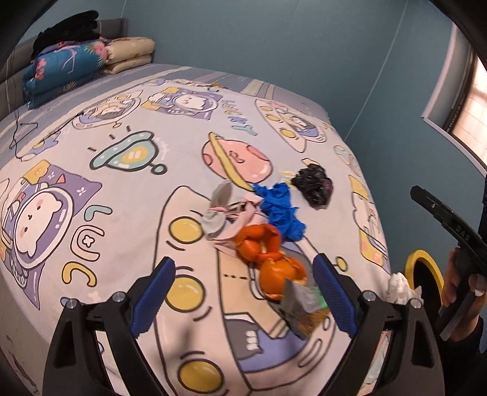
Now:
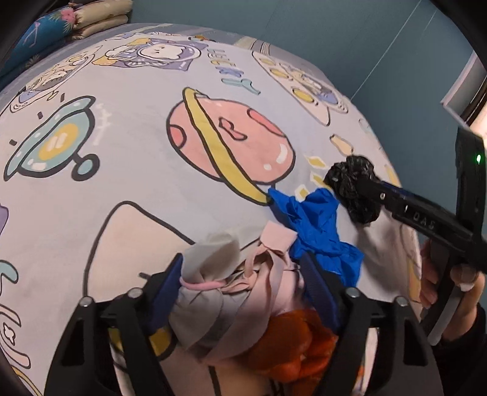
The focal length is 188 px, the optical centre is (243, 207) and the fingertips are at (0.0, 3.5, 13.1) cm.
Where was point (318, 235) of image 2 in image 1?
[275, 200]
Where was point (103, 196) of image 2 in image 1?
[171, 182]
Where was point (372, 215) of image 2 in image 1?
[323, 199]
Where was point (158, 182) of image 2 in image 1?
[199, 179]
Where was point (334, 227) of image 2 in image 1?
[288, 200]
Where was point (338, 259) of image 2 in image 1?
[284, 210]
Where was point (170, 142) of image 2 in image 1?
[204, 162]
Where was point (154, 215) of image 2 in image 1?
[197, 192]
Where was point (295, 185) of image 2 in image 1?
[270, 184]
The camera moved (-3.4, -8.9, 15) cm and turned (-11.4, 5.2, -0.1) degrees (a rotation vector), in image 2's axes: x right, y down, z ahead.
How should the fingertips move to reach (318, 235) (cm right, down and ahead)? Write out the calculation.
Same point in image 1: (275, 200)
Lens distortion: small
Corrected for the turn = (275, 200) rotated by (11.4, -5.2, 0.1) degrees = (258, 162)
Parallax in y = 162 - 235 = -73 px
Pixels from centre = 162 - 207 = -45 px
Depth = (focal length * move down - pixels from centre * move ahead) / parallax = (188 * (-8.9) - (-45) * 15) / (-73) = (-1673.2 - (-675)) / (-73) = -998.2 / (-73) = 13.7 cm
Right of the camera: about 5.8 cm
Down from the camera: about 2.2 cm
From the fingertips = (right, down, depth) - fingertips = (5.8, 2.2, 13.7) - (0.0, 3.5, 13.1) = (5.8, -1.3, 0.6) cm
Would the fingertips close on that exact spot? no
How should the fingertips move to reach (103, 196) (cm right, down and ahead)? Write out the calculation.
Same point in image 1: (171, 182)
Lens distortion: significant, but it mostly cancels in the depth
Corrected for the turn = (171, 182) rotated by (11.4, -5.2, 0.1) degrees = (147, 140)
Parallax in y = 140 - 196 = -56 px
Pixels from centre = 140 - 207 = -67 px
Depth = (focal length * move down - pixels from centre * move ahead) / parallax = (188 * (-8.9) - (-67) * 15) / (-56) = (-1673.2 - (-1005)) / (-56) = -668.2 / (-56) = 11.9 cm
Right of the camera: about -11.3 cm
Down from the camera: about -0.9 cm
From the fingertips = (right, down, depth) - fingertips = (-11.3, -0.9, 11.9) - (0.0, 3.5, 13.1) = (-11.3, -4.4, -1.2) cm
Would the fingertips close on that exact spot? no
